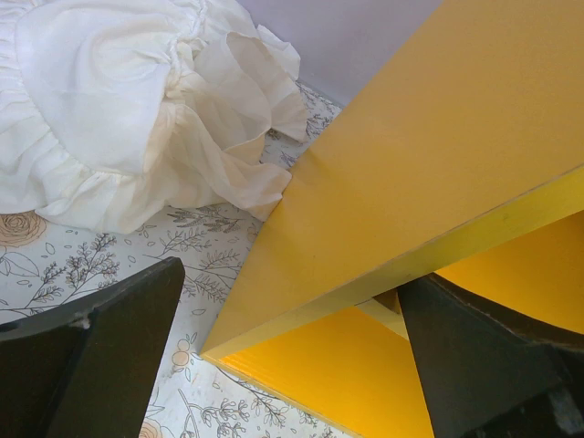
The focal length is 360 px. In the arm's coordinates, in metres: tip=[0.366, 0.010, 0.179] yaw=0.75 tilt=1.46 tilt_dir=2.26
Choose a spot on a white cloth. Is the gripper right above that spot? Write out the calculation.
White cloth: at (140, 105)
Going straight down, the gripper lands at: (175, 348)
Gap right in the image ≈ -0.074 m
Gap up in the image ≈ 0.130 m
Image right, in the arm's axes = (cos(yaw), sin(yaw)) = (cos(0.75), sin(0.75)) = (0.732, 0.682)
Image up, in the arm's axes = (-sin(yaw), cos(yaw)) = (-0.682, 0.732)
Move = gap right × image right + gap up × image up = -0.074 × (0.732, 0.682) + 0.130 × (-0.682, 0.732) = (-0.143, 0.045) m
Target = tip + move = (0.366, 0.010) + (-0.143, 0.045) = (0.223, 0.055) m
Length of the move = √((-0.143)² + 0.045²) = 0.150 m
Lined up (within 0.02 m)? 0.150 ≥ 0.02, so no
